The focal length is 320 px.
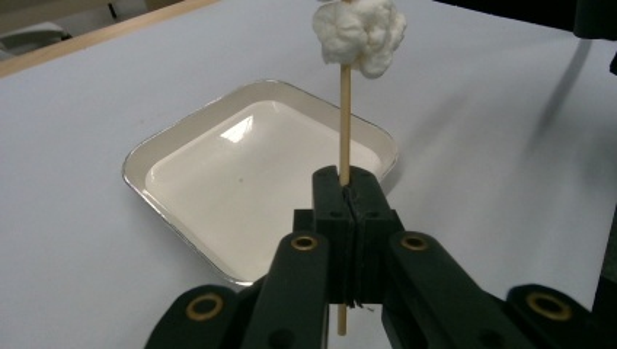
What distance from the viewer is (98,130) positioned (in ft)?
0.870

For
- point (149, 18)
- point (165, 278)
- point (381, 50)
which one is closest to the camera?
point (381, 50)

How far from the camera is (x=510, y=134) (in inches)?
10.18

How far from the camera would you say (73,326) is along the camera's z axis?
0.526ft

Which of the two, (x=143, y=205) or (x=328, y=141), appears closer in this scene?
(x=143, y=205)

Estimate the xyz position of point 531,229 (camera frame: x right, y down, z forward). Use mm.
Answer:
(141, 34, 198)

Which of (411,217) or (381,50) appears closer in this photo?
(381,50)

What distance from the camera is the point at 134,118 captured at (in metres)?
0.276

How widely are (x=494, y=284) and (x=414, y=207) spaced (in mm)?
63

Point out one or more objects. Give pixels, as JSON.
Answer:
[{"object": "thin wooden skewer", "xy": [345, 115]}]

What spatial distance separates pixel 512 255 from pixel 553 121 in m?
0.154

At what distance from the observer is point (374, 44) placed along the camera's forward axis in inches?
4.00

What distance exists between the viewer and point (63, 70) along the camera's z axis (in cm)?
33.1

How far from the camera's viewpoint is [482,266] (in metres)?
0.181

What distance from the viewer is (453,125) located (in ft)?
0.876

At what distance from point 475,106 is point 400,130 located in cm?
8.0

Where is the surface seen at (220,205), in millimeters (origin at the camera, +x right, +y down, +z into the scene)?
(-59, 21, 209)

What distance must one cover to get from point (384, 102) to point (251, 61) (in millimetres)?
153
